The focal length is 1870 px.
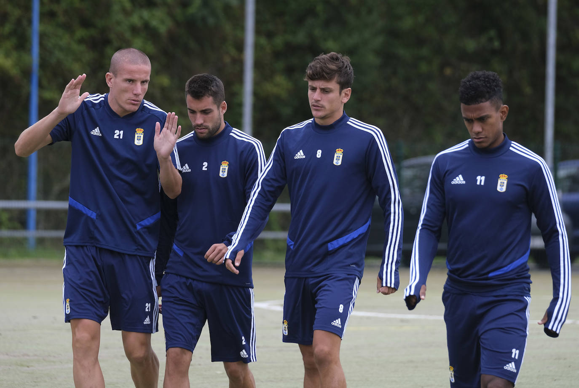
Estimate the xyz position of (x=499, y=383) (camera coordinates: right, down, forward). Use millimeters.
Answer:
(1155, 1040, 10281)

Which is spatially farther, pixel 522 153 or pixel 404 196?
pixel 404 196

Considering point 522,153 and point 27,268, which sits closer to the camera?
point 522,153

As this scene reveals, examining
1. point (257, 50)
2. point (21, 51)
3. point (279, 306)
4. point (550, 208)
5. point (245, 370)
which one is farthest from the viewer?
point (257, 50)

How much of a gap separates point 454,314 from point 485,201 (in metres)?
0.69

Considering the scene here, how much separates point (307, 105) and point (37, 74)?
49.4 feet

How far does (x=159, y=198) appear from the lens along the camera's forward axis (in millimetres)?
12766

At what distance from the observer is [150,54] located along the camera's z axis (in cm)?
4906

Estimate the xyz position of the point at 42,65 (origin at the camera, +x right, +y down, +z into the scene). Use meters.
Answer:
(-5.90, -3.08, 44.66)

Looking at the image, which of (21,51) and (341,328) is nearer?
(341,328)

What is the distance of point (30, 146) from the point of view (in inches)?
483

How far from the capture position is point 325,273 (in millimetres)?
11906

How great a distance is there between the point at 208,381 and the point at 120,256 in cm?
323

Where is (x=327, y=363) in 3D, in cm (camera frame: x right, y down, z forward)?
(23, 103, 1138)

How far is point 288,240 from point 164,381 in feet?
4.05

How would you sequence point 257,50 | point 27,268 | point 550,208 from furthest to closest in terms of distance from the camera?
1. point 257,50
2. point 27,268
3. point 550,208

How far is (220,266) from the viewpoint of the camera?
12.5 meters

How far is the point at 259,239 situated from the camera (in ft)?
131

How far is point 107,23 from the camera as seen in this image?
46875 mm

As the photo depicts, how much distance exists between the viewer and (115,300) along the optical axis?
1243 cm

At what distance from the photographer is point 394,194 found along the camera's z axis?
12094 millimetres

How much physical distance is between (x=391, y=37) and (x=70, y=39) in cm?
1959

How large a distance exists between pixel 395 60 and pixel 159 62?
47.6ft
